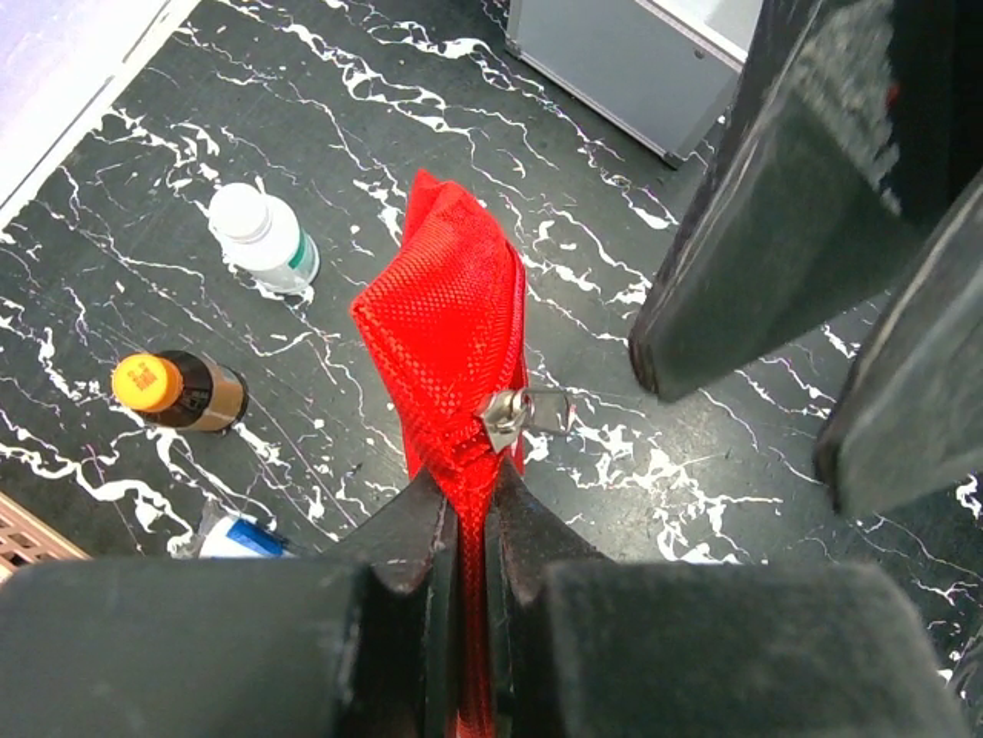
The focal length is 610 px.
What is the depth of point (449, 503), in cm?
10.0
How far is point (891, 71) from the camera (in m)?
0.105
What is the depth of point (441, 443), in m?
0.092
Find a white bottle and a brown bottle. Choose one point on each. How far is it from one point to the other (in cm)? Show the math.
White bottle: pixel (257, 229), depth ≈ 32.1 cm
Brown bottle: pixel (182, 391), depth ≈ 32.0 cm
Offset across the image ≈ 9.5 cm
Depth offset = 32.1 − 32.0 = 0.1 cm
Straight-line distance = √(offset across the image² + depth offset²) = √(9.5² + 0.1²) = 9.5 cm
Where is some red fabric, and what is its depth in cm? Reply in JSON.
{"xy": [438, 319], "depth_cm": 9.3}
